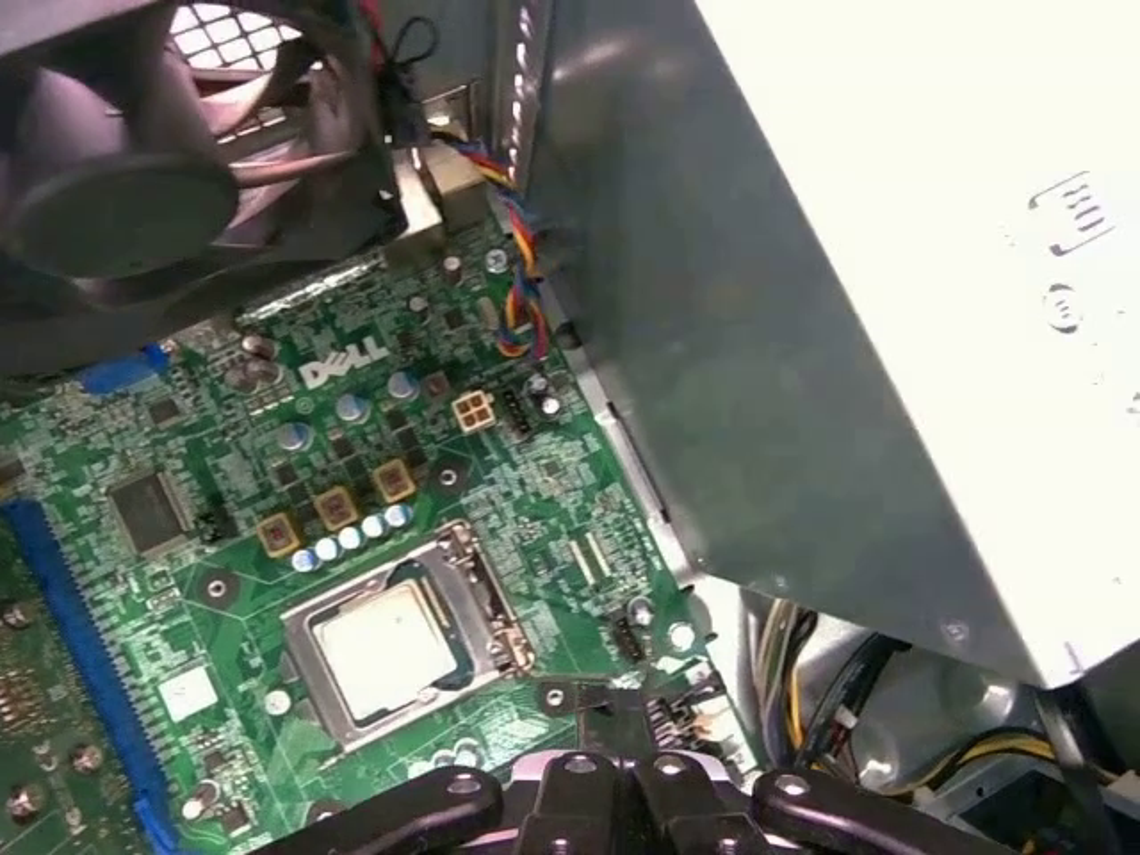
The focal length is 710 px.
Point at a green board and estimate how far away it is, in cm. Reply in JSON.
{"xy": [187, 615], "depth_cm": 20.7}
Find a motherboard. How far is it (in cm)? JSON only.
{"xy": [314, 553], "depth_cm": 20.8}
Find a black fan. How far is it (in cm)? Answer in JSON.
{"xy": [136, 232], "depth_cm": 12.2}
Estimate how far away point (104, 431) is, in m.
0.209
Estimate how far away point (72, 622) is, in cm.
19.5
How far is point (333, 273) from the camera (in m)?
0.221
